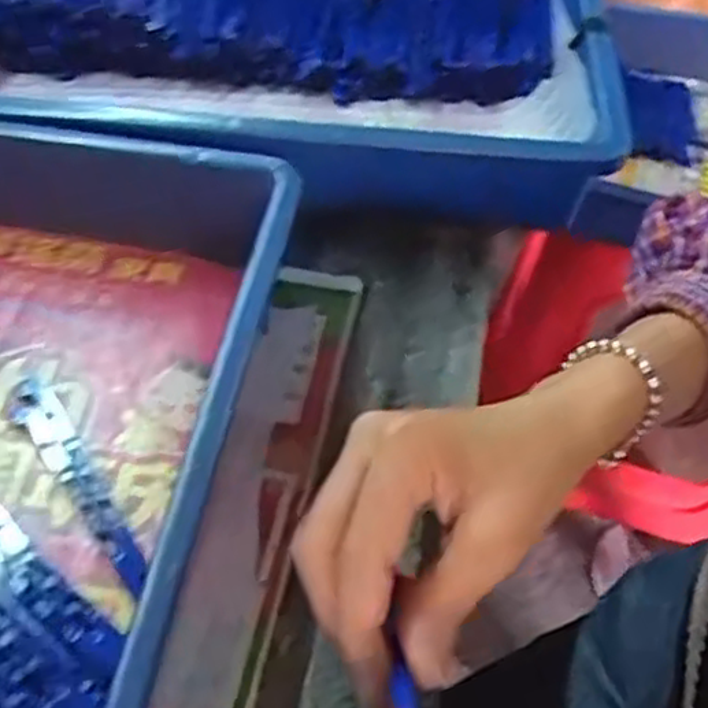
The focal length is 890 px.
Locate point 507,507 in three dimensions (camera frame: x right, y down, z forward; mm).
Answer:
(52, 51, 305)

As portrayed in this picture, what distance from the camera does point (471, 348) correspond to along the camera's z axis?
1.594ft

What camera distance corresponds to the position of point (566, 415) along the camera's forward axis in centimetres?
32.7

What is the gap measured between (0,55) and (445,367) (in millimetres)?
364

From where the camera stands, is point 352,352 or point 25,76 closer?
point 352,352

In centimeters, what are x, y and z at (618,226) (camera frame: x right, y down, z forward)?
(21.5, -10.4, 71.6)

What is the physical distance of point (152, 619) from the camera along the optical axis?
319 millimetres

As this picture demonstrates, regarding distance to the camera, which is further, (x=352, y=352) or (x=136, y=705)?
(x=352, y=352)

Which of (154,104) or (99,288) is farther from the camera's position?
(154,104)

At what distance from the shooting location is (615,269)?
0.80 meters

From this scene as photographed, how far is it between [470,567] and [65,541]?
19.6cm

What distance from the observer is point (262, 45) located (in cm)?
59.6

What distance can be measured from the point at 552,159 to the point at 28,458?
1.011 feet

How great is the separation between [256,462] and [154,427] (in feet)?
0.17

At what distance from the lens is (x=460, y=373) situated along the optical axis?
477 millimetres

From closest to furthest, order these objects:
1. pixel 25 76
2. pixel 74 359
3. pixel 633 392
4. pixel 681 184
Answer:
1. pixel 633 392
2. pixel 74 359
3. pixel 25 76
4. pixel 681 184

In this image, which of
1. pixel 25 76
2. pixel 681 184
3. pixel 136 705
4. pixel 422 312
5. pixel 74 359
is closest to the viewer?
pixel 136 705

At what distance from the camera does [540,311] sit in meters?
0.84

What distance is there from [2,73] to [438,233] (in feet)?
1.03

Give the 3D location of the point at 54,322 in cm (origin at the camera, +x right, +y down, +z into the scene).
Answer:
(-15.9, -1.7, 46.9)

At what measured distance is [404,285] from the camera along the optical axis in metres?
0.51

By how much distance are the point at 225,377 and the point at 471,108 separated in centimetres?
30.7

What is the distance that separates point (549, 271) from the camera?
32.93 inches
